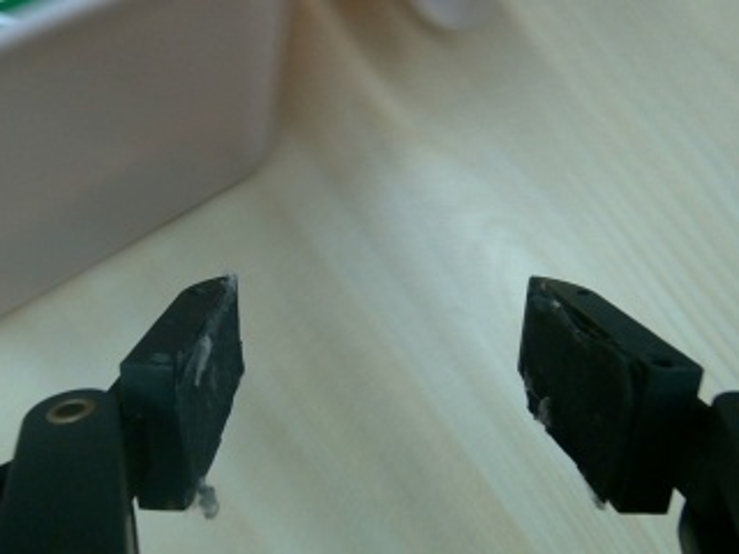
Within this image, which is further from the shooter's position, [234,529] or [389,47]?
[389,47]

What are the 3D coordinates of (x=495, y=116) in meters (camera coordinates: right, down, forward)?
(0.056, -0.072, 0.228)

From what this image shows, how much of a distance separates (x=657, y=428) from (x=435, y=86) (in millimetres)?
187

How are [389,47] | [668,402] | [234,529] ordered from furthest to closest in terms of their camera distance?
1. [389,47]
2. [234,529]
3. [668,402]

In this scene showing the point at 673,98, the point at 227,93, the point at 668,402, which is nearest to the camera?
the point at 668,402

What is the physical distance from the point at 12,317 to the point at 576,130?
0.25 metres

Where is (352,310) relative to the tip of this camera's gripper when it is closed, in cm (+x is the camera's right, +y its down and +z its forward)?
(-0.8, 0.7, 8.6)

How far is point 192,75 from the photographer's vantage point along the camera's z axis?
118 mm

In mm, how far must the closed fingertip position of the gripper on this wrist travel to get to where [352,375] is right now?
88

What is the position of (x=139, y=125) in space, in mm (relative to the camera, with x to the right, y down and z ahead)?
(-57, -38, 121)

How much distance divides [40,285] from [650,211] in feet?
0.83

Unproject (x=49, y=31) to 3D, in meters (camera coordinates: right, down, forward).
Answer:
(-0.054, -0.042, 0.081)

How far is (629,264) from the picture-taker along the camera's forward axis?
0.759 ft

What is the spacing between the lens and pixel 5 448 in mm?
162

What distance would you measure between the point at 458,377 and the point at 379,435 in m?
0.04

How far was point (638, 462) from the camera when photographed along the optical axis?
2.82 inches

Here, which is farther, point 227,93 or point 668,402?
point 227,93

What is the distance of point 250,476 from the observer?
0.18m

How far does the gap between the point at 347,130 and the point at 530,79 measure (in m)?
0.09

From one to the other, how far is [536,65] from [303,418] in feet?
0.62

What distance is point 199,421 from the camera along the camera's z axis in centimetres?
7.4

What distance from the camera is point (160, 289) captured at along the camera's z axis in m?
0.18

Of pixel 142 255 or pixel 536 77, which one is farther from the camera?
pixel 536 77

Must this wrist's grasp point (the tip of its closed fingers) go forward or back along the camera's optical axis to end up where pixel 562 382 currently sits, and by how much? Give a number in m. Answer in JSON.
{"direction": "back", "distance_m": 0.027}

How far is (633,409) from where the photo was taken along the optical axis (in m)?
0.07

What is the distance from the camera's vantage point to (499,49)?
235 mm

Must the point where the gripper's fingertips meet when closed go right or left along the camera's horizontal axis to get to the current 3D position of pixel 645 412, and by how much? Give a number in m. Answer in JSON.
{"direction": "right", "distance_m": 0.035}
